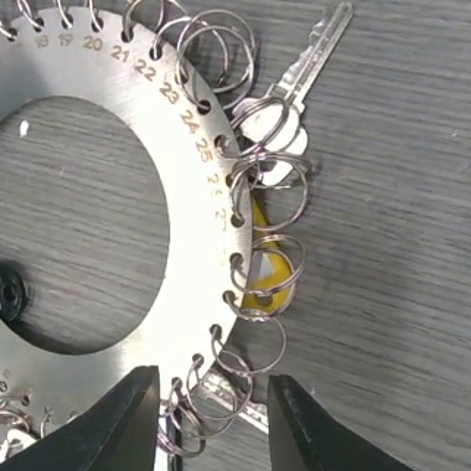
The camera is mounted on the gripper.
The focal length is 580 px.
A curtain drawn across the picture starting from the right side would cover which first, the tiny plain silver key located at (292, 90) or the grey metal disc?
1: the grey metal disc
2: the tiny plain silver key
2
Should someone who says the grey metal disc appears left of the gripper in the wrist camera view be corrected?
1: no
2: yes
1
